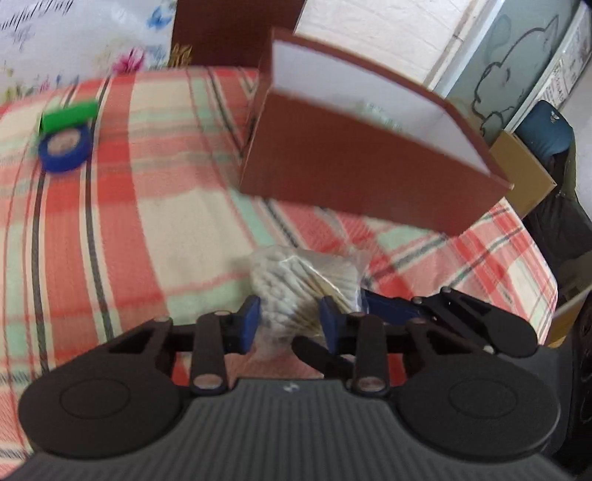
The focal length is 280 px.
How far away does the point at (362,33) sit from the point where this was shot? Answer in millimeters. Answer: 439mm
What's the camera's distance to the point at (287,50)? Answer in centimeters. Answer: 26.6cm
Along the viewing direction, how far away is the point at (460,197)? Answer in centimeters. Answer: 23.5cm
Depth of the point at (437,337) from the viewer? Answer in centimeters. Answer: 8.0cm
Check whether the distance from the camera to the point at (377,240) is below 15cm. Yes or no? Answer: no
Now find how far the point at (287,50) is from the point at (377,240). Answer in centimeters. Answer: 23.6cm
